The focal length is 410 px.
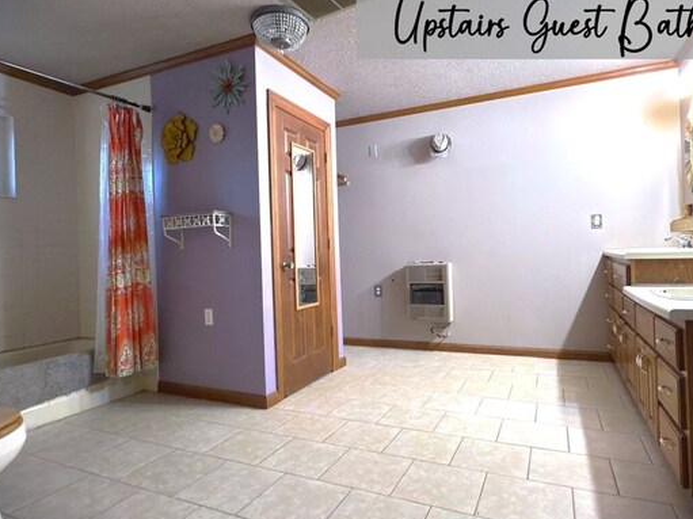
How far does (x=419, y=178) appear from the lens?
3.93m

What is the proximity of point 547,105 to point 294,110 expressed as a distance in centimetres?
218

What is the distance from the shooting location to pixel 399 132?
4001 mm

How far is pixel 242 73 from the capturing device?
2.58 meters

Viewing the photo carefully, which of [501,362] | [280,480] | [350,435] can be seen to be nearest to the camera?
[280,480]

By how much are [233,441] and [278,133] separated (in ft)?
6.32

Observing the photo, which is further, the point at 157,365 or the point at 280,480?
the point at 157,365

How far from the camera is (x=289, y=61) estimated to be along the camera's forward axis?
9.31 feet

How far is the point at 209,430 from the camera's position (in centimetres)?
234

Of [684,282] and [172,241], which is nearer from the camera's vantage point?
[684,282]

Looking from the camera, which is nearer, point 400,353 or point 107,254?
point 107,254

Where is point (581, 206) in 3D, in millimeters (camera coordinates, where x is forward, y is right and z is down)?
(3343, 1980, -449)

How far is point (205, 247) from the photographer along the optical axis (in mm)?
2766

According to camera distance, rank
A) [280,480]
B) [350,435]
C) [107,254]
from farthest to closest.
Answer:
1. [107,254]
2. [350,435]
3. [280,480]

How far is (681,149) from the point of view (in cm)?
298

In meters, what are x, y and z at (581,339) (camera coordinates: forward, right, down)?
(3.37, 1.97, 0.67)

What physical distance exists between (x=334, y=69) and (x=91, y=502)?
9.45ft

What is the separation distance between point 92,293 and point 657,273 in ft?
12.9

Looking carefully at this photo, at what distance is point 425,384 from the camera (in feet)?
9.75

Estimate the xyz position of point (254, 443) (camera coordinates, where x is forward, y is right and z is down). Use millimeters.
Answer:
(2143, -472, 946)

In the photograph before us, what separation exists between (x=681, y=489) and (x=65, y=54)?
4.04 m

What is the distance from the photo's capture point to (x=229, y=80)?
261cm

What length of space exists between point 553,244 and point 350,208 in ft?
6.48
